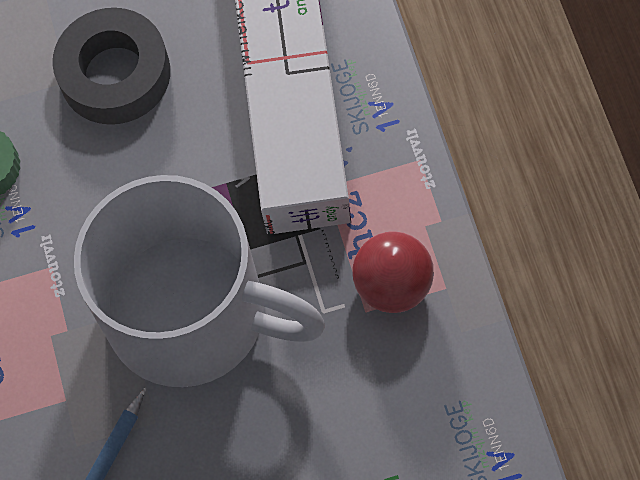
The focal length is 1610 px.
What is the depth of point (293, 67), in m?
0.816
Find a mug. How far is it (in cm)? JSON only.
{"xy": [176, 280], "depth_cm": 80.8}
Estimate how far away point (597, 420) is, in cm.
169.0
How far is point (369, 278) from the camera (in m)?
0.770
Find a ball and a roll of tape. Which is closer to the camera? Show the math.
Ball: at (393, 272), depth ≈ 76.6 cm
Roll of tape: at (99, 39), depth ≈ 85.3 cm
Depths: 76.6 < 85.3
Answer: ball
